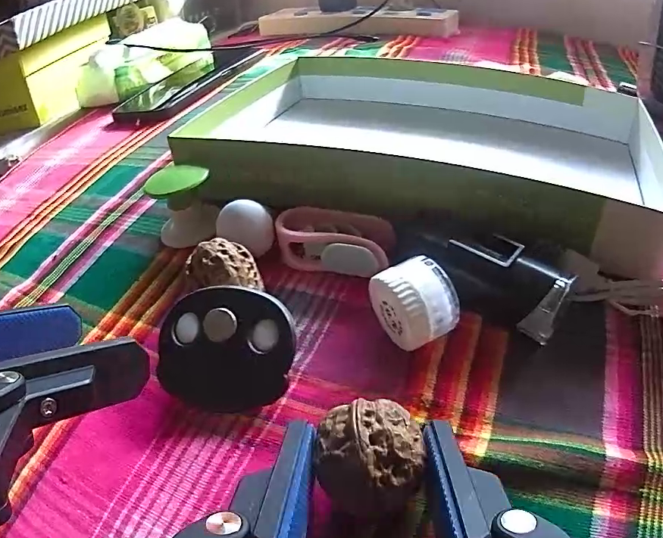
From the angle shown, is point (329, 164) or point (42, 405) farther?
point (329, 164)

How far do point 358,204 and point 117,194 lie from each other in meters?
0.162

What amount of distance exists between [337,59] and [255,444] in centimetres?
27.0

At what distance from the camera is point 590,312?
6.21 inches

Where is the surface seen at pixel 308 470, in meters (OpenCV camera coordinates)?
(-0.006, 0.048, 0.104)

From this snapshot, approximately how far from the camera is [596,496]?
105 mm

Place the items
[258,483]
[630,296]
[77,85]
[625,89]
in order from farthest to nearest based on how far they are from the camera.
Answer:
[77,85] > [625,89] > [630,296] > [258,483]

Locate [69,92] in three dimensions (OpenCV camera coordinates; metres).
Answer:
(-0.310, -0.215, 0.462)

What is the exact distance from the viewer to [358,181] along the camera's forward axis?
0.195m

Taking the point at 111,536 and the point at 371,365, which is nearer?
the point at 111,536

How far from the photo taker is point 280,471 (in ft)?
0.304

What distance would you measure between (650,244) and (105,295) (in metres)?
0.234

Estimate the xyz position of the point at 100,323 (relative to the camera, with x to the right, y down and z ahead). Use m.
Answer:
(-0.100, 0.021, 0.183)

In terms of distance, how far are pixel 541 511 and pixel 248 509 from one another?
80mm

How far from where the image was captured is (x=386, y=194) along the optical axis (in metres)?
0.193

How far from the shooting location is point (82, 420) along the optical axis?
0.473 feet

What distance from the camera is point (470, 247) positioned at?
15.9 cm

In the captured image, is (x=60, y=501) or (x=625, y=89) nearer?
(x=60, y=501)

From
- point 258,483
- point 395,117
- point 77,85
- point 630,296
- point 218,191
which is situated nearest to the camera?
point 258,483

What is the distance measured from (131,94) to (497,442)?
1.454 feet

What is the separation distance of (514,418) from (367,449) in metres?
0.056

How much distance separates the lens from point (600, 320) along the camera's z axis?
0.154 meters

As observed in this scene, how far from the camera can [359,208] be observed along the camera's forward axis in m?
0.204
